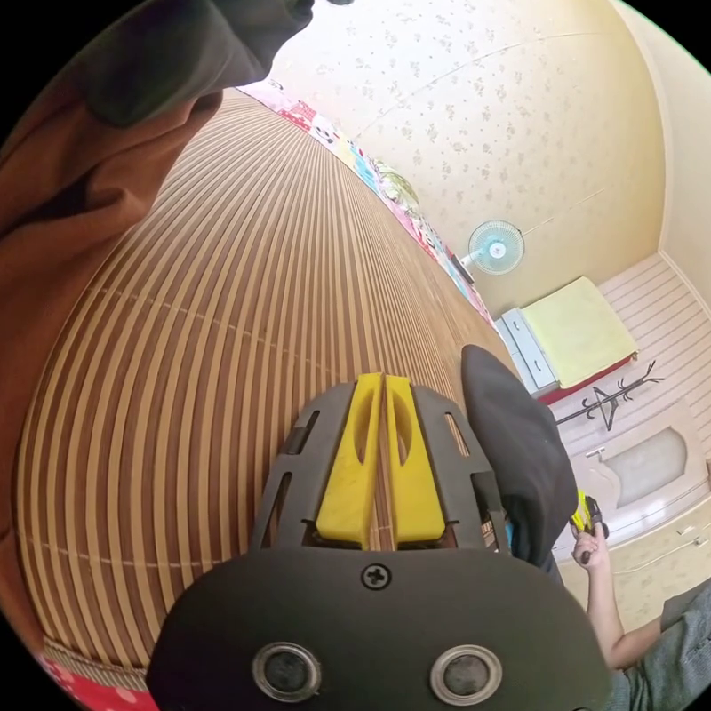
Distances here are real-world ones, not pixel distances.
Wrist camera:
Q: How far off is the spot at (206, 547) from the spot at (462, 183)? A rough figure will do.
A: 2.5 m
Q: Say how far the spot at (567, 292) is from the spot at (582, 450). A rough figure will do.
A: 2.2 m
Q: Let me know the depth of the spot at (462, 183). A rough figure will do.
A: 1.8 m
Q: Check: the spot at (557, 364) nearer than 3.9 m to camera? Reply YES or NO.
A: YES
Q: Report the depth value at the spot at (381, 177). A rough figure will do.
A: 1.5 m
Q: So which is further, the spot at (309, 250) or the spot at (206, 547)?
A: The spot at (309, 250)
